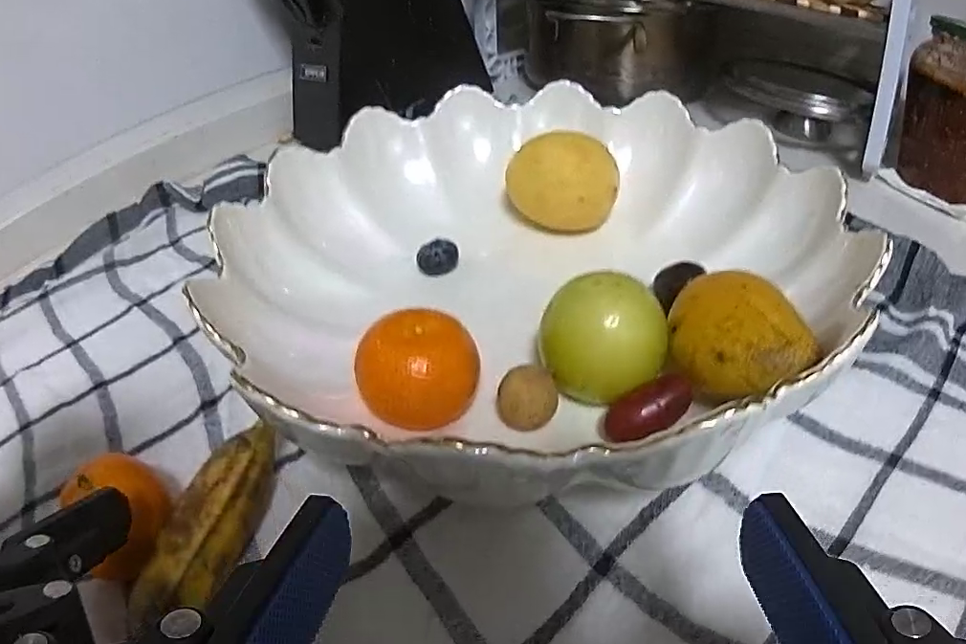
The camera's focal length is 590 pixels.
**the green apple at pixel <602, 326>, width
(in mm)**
Something like 47 mm.

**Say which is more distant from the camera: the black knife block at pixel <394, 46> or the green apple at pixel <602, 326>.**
I think the black knife block.

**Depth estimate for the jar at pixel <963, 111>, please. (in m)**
The camera is 0.337 m from the jar at pixel <963, 111>.

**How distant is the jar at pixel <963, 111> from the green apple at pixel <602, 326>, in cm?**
About 36.4 cm, straight-line.

